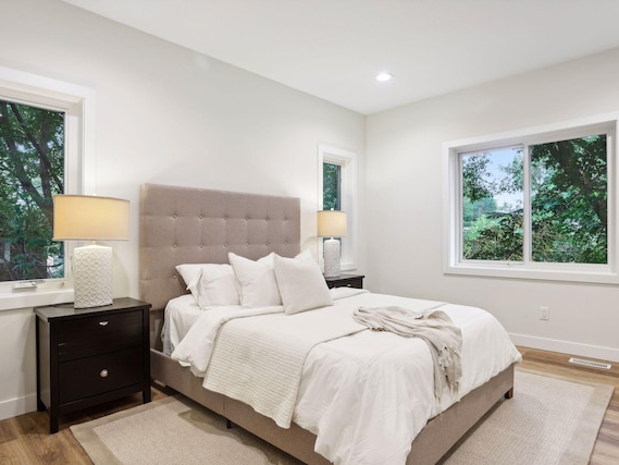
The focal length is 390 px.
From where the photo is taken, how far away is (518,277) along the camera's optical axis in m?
3.99

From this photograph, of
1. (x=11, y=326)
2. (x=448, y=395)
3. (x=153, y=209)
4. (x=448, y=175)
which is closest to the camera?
(x=448, y=395)

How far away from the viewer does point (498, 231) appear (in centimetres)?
432

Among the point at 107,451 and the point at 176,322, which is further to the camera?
the point at 176,322

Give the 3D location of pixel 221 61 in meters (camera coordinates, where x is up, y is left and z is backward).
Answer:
(1.57, 0.81, -3.58)

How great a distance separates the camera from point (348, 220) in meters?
5.04

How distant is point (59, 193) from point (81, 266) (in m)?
0.64

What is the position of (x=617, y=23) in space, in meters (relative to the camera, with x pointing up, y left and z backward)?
(1.58, -2.33, -3.02)

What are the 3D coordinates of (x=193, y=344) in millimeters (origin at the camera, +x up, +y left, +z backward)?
(-676, 704, -2345)

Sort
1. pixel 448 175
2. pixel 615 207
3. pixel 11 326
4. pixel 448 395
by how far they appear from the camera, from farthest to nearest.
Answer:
pixel 448 175
pixel 615 207
pixel 11 326
pixel 448 395

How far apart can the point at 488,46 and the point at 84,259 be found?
3.54m

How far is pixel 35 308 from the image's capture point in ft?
8.07

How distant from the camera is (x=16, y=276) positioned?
252cm

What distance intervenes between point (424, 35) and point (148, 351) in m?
3.14

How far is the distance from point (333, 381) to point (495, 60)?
334 cm

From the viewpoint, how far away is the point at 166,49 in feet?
10.5

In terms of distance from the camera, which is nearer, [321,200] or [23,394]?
[23,394]

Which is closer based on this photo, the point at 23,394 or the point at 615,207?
the point at 23,394

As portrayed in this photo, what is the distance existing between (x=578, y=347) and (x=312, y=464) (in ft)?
10.1

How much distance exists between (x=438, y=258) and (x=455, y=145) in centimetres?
128

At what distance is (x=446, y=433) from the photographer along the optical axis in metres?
1.93

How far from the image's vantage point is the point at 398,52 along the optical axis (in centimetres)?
343

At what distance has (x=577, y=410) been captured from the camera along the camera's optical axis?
2.54 metres
